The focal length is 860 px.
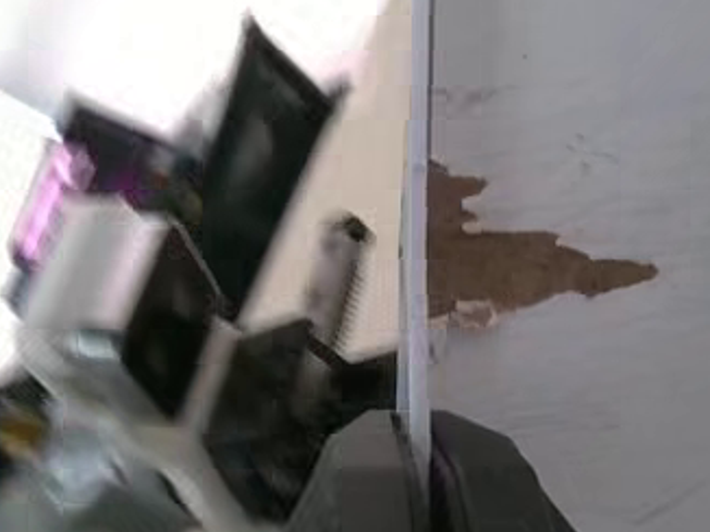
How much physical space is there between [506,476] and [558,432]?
45 mm

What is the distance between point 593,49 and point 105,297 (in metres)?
0.115

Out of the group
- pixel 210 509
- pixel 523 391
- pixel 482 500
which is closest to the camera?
pixel 482 500

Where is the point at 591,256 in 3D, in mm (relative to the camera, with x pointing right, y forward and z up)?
(34, 125, 1)

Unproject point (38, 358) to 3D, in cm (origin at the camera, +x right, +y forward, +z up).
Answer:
(-7.4, 19.7, -2.2)

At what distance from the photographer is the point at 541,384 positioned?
0.391ft

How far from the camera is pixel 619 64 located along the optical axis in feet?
0.449

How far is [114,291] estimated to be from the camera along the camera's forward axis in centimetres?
19.3

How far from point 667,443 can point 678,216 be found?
34 millimetres

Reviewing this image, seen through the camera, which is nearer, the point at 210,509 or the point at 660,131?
the point at 660,131

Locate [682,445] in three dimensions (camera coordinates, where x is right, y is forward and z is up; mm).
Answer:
(45, 118, -25)

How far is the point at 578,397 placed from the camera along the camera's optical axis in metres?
0.119

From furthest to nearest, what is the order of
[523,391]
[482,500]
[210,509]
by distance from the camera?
[210,509] > [523,391] > [482,500]

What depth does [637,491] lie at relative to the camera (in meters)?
0.116

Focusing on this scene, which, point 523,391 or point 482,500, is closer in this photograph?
point 482,500

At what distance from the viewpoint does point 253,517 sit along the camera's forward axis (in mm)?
236

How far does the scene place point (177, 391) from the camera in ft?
0.674

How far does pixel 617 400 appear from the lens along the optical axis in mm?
119

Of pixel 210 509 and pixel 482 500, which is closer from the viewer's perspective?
pixel 482 500

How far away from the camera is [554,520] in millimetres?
72

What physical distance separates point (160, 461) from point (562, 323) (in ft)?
0.433
